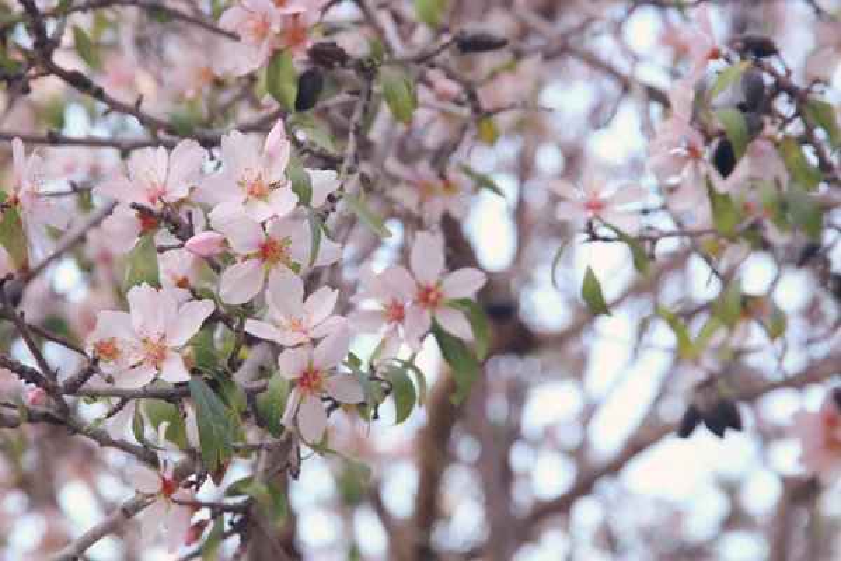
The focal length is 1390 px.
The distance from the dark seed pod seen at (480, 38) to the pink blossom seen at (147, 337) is 24.2 centimeters.
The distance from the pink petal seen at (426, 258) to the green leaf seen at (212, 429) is 15.1 centimeters.
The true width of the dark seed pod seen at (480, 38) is 1.2 centimeters.
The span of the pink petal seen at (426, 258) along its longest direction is 2.2 centimeters.
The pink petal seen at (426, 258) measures 1.4 centimeters across.
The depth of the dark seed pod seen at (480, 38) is 63.9 centimeters.
